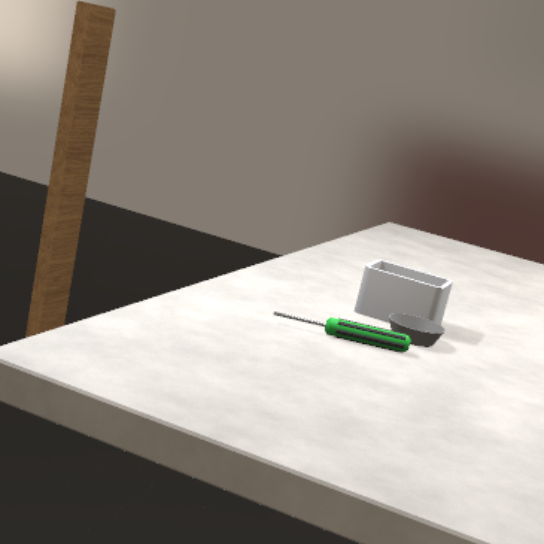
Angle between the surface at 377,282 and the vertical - 0°
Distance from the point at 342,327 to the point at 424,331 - 8.5 cm
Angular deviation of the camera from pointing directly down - 77°
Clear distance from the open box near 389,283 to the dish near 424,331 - 0.6 cm
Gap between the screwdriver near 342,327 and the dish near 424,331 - 2.1 cm
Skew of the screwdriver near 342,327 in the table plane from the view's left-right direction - 5°
